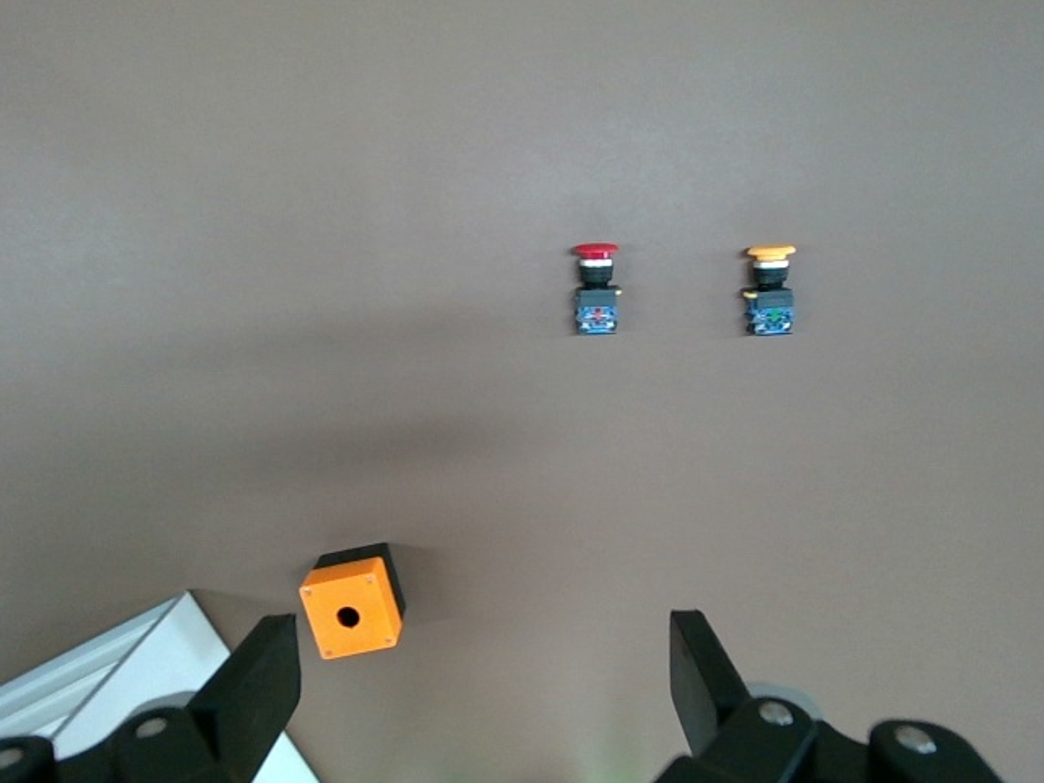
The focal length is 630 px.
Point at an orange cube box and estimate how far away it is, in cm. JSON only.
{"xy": [353, 604], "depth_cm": 57.4}
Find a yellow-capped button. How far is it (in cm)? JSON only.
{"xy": [772, 289], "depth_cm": 54.8}
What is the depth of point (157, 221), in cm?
55.3
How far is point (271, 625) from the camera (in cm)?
14.3
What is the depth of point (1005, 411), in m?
0.60
